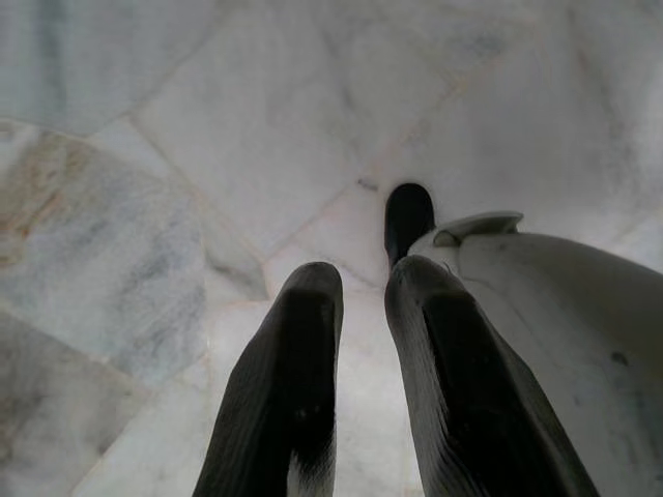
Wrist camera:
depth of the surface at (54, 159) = 693 mm
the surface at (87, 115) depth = 679 mm
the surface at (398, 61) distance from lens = 621 mm
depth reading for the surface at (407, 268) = 92 mm
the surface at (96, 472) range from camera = 739 mm
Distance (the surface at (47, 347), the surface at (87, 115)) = 402 mm
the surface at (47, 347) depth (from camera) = 726 mm
